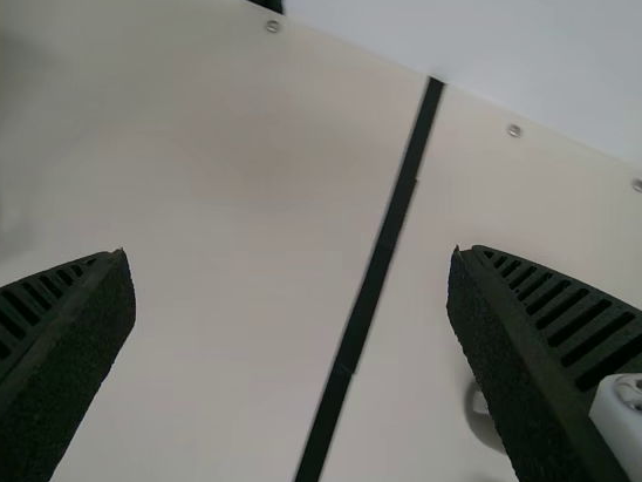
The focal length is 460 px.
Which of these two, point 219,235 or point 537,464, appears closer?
point 537,464

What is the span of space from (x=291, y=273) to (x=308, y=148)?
0.11 m

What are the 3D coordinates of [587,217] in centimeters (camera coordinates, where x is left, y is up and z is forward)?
(-25.3, 2.2, 43.2)

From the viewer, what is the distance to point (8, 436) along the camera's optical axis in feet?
0.22

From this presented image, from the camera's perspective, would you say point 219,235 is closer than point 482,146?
Yes

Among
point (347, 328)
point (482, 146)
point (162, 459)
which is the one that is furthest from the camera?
point (482, 146)

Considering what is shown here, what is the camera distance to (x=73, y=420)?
0.09 meters

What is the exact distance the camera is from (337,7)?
0.41 metres

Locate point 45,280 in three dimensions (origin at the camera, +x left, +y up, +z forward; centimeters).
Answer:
(5.7, -0.8, 9.5)

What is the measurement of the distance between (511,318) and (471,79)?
0.41m

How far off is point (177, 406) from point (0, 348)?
271mm

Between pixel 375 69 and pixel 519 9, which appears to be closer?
pixel 519 9

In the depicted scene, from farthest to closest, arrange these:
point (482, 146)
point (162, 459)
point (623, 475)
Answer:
point (482, 146) → point (162, 459) → point (623, 475)

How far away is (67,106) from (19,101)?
0.04 m

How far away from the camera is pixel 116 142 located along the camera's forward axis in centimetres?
37.6

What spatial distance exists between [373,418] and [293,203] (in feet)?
0.59

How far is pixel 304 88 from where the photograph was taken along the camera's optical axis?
42.1 cm

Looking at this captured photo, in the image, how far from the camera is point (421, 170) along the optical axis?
0.42 metres

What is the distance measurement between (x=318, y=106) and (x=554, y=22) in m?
0.20

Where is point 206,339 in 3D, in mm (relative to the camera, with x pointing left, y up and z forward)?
(84, -73, 342)

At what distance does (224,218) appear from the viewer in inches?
14.64

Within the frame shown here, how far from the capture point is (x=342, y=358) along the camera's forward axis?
0.35m

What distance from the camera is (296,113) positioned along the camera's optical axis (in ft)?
1.35
